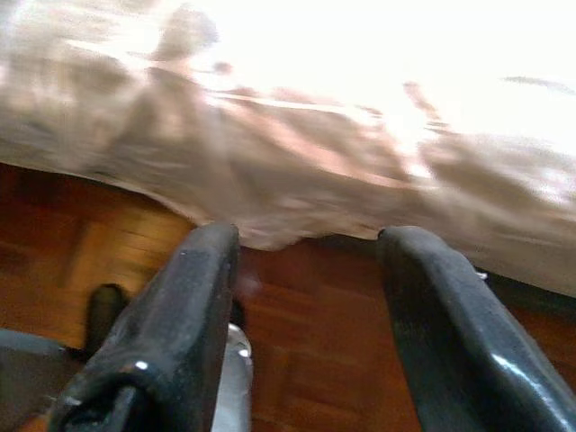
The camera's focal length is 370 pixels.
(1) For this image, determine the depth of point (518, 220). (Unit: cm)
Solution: Somewhere near 32.2 centimetres.
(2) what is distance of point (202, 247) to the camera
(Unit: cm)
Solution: I'd estimate 7.5 centimetres.
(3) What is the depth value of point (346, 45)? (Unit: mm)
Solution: It's about 281 millimetres away.
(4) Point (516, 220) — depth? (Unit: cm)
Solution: The camera is 32.1 centimetres from point (516, 220).
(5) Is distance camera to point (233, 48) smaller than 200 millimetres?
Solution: No.
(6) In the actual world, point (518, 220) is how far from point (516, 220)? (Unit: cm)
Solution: Roughly 0.3 centimetres.
